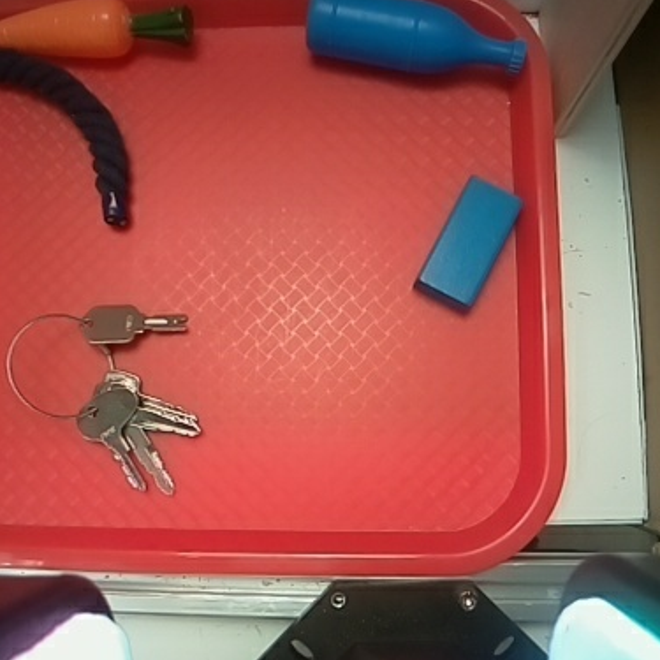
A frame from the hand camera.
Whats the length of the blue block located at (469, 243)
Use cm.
around 6.5 cm
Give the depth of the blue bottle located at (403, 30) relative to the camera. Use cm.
It's roughly 28.3 cm from the lens.
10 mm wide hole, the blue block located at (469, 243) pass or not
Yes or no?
No
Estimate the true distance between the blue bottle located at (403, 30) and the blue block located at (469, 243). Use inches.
About 4.5 in, straight-line.
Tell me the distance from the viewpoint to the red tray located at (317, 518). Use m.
Around 0.283 m.
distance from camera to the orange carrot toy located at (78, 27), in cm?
29.1 cm or so.
